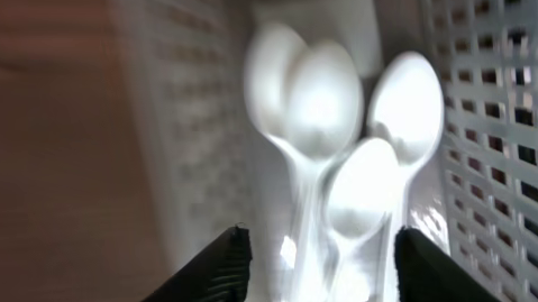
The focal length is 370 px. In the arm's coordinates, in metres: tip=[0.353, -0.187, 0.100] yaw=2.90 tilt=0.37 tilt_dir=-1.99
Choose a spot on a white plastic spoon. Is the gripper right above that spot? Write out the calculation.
White plastic spoon: pixel (407, 104)
Going straight down, the gripper lands at: (303, 164)
Gap right in the image ≈ 0.052 m
Gap up in the image ≈ 0.032 m
Image right, in the arm's axes = (cos(yaw), sin(yaw)) = (cos(2.90), sin(2.90)) = (-0.971, 0.239)
Image up, in the arm's axes = (-sin(yaw), cos(yaw)) = (-0.239, -0.971)
Move = gap right · image right + gap up · image up = 0.052 · (-0.971, 0.239) + 0.032 · (-0.239, -0.971) = (-0.058, -0.019) m
New position = tip + move = (0.353, -0.187) + (-0.058, -0.019) = (0.295, -0.206) m
Length of the move = √((-0.058)² + (-0.019)²) = 0.061 m
Lined up (within 0.02 m)? 0.061 ≥ 0.02, so no
